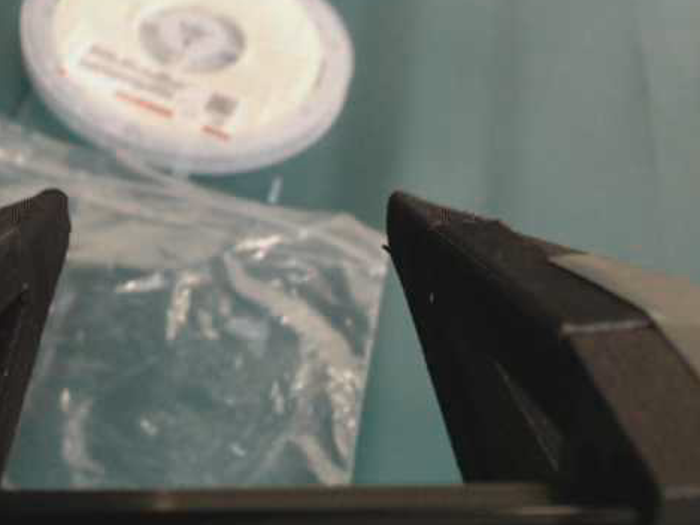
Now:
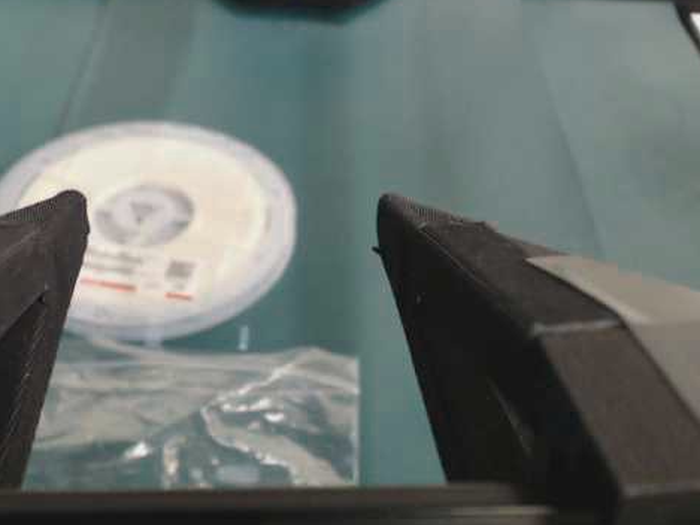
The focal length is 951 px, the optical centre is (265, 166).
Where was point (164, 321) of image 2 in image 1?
[196, 155]
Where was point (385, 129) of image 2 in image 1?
[459, 3]
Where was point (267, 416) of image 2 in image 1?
[290, 276]
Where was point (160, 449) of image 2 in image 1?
[172, 285]
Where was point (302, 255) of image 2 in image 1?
[350, 117]
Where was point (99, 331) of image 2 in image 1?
[126, 150]
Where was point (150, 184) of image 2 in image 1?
[203, 7]
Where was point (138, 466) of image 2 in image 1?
[147, 297]
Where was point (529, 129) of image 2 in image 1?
[608, 37]
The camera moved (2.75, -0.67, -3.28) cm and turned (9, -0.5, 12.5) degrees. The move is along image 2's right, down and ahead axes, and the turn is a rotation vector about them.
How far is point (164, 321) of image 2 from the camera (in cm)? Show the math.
In image 1: (196, 155)
Lens distortion: small
Corrected for the turn = (196, 155) rotated by (-9, 0.5, -12.5) degrees = (219, 319)
Disparity in x = 219 - 164 = 55 px
Pixels from centre = 219 - 265 = -46 px
Depth = (focal length × move right - pixels from centre × move ahead) / disparity = (951 × 2.75 - (-46) × (-3.28)) / 55 = (2615.25 - 150.88) / 55 = 2464.37 / 55 = 44.8 cm
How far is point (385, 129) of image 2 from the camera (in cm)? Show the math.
In image 1: (459, 3)
Lens distortion: small
Corrected for the turn = (459, 3) rotated by (-9, 0.5, -12.5) degrees = (441, 114)
Disparity in x = 441 - 385 = 56 px
Pixels from centre = 441 - 265 = 176 px
Depth = (focal length × move right - pixels from centre × move ahead) / disparity = (951 × 2.75 - 176 × (-3.28)) / 56 = (2615.25 - (-577.28)) / 56 = 3192.53 / 56 = 57.0 cm
